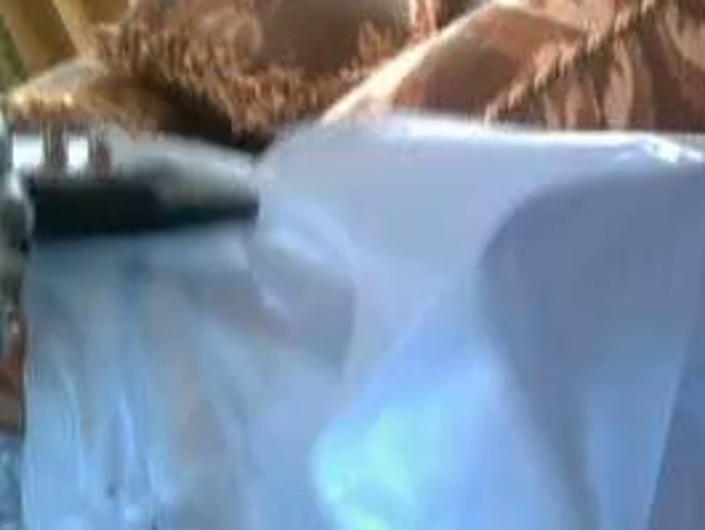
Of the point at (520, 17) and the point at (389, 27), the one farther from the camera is the point at (389, 27).
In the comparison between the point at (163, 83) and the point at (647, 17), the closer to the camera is the point at (647, 17).
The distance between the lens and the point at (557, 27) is 71.0 cm.
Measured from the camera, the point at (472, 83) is 74.4 cm away.
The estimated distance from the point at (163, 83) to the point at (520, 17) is 40.5 cm.
